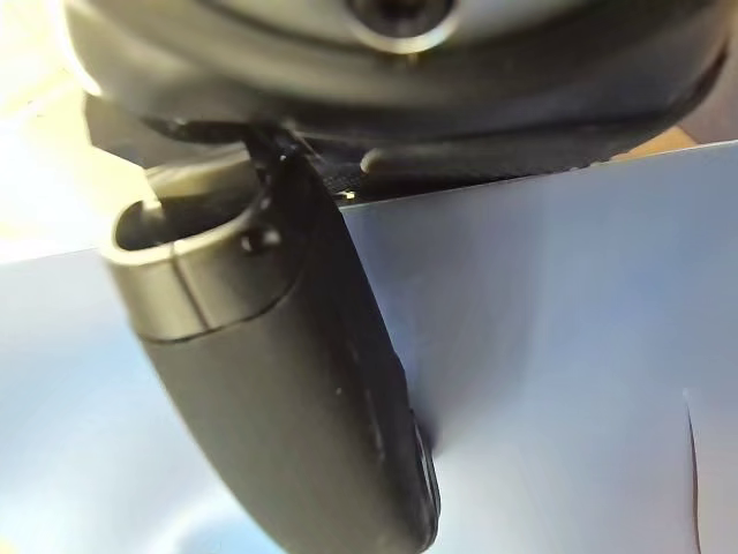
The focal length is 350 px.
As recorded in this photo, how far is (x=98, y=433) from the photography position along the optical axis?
11.9 cm

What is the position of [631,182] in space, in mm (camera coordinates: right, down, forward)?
(65, -26, 88)

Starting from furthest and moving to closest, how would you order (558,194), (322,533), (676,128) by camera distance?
(676,128)
(558,194)
(322,533)

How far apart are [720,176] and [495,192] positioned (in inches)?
2.28

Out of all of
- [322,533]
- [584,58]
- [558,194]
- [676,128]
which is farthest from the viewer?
[676,128]

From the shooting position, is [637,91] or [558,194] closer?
[637,91]

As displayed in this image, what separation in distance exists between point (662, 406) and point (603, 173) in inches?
2.70

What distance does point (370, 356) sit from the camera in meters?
0.063

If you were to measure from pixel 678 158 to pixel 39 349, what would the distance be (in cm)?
19.6

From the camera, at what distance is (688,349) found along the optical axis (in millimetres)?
96

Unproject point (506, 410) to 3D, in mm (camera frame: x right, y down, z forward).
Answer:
(37, 36, 99)

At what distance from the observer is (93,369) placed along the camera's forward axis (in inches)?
4.45

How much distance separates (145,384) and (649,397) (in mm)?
154

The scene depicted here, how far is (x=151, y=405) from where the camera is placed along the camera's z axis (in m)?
0.115

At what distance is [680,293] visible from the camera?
0.093 metres

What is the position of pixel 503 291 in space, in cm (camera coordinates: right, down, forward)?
(3.4, 0.2, 9.3)

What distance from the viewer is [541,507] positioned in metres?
0.103

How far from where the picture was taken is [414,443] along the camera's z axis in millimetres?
76

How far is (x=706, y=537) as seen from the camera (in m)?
0.120

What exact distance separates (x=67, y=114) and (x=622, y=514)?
10.42 inches

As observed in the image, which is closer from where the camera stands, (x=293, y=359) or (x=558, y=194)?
(x=293, y=359)

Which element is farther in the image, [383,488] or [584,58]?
[383,488]

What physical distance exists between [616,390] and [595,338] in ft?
0.056
